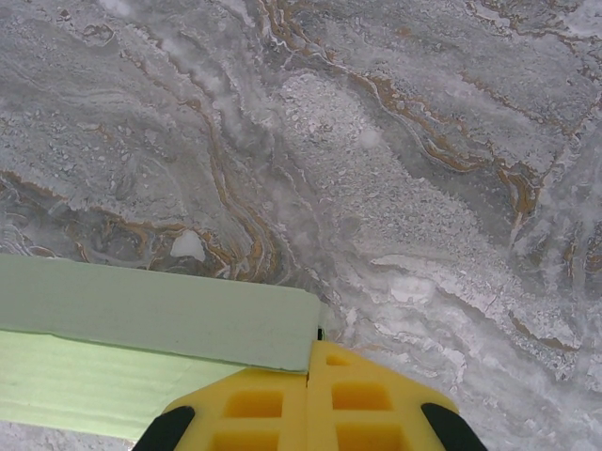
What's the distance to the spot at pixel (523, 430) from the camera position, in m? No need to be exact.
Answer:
It's about 0.19 m away.
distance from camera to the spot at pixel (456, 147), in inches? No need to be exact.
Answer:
That's 9 in.
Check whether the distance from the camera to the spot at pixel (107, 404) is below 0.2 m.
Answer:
Yes.
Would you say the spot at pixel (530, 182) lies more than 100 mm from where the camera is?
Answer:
Yes.
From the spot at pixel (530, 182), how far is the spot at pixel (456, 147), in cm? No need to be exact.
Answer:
Close to 5 cm.
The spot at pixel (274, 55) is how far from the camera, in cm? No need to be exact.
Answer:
About 24 cm from the camera.
